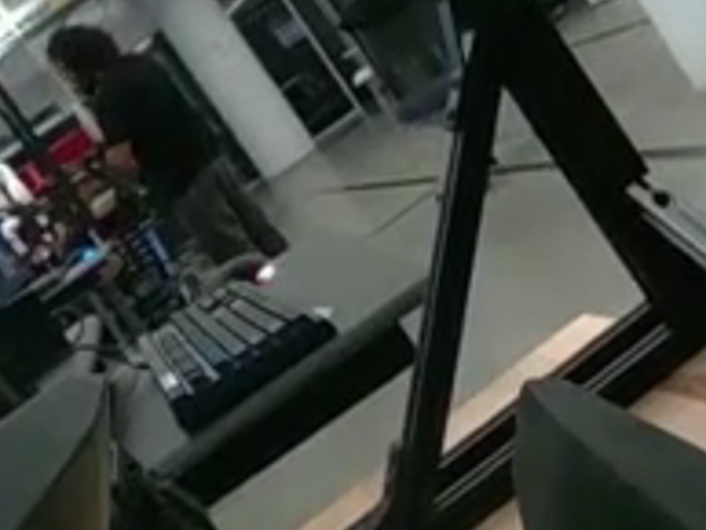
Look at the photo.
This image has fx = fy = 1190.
Prompt: Estimate depth: point <16, 42>. Reply in plain English.
Response: Approximately 487.7 cm.

Prompt: Is point <554, 473> at a shallower depth than point <601, 217>? Write 1 for yes and 0 for no.
Response: 1

Prompt: Checking: how far is point <82, 444> from point <601, 217>? Reply in plain English.
Response: Around 67.2 cm.

Prompt: Work out how far point <268, 389> is from the camera's viewpoint. Reply in plain English.
Response: That's 101.6 cm.

Prompt: For point <213, 491> and point <82, 444>, whose distance to the camera is larger? Reply in plain English.
Response: It's point <213, 491>.

Prompt: depth from camera for point <418, 378>
Reply in plain English.
Response: Approximately 71.9 cm.

